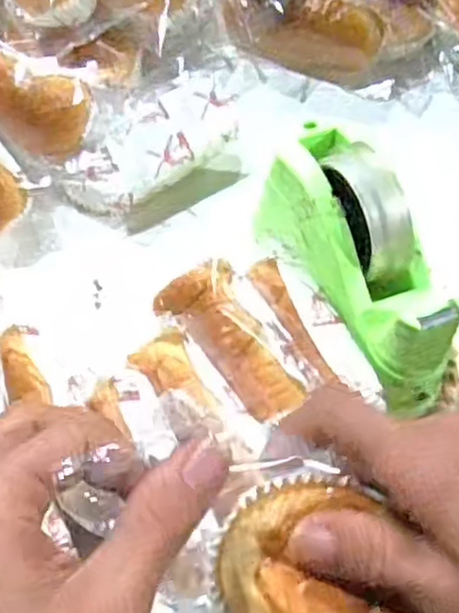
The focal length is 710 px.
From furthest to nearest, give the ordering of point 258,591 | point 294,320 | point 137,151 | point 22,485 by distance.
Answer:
point 137,151
point 294,320
point 258,591
point 22,485

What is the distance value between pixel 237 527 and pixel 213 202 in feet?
1.218

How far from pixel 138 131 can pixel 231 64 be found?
15.7 centimetres

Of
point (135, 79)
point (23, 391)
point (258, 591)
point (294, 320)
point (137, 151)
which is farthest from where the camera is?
point (135, 79)

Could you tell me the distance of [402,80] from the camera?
648mm

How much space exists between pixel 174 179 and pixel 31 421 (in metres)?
0.348

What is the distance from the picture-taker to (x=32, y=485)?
213 mm

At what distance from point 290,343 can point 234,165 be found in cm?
19.7

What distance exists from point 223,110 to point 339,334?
0.224 metres

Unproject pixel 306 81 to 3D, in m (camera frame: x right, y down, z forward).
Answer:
(0.071, -0.207, 0.650)

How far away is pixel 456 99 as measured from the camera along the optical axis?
0.658 m

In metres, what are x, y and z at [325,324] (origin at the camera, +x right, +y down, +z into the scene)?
(0.064, 0.012, 0.479)

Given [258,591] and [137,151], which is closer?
[258,591]

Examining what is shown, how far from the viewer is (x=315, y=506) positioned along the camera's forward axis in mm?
257

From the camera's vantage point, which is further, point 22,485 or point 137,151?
point 137,151

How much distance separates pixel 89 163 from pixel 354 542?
0.379m

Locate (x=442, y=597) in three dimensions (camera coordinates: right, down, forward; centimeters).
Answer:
(6.8, 9.3, 23.5)

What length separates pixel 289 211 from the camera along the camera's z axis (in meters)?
0.500

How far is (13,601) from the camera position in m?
0.193

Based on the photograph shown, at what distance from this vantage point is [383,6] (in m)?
0.635

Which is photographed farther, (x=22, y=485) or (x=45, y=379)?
(x=45, y=379)

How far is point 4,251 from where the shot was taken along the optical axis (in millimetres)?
535

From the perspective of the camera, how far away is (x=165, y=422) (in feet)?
1.431
